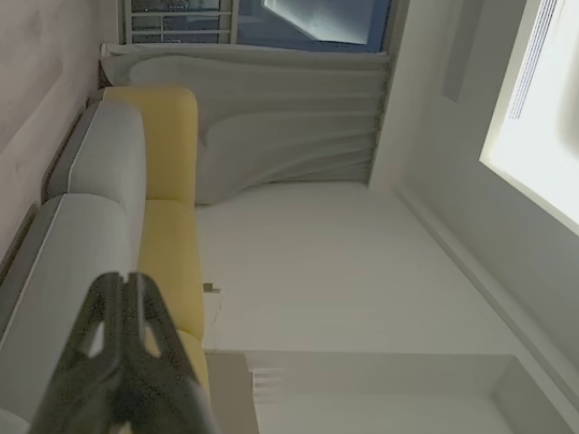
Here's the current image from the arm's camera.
Which one's further back, the surface at (395,207) or the surface at (228,351)?
Options: the surface at (395,207) | the surface at (228,351)
=> the surface at (395,207)
Which one's further back, the surface at (310,207) or the surface at (262,290)?
Options: the surface at (310,207) | the surface at (262,290)
=> the surface at (310,207)
Which one's further back, the surface at (418,115) or the surface at (575,109)?
Options: the surface at (418,115) | the surface at (575,109)
=> the surface at (418,115)
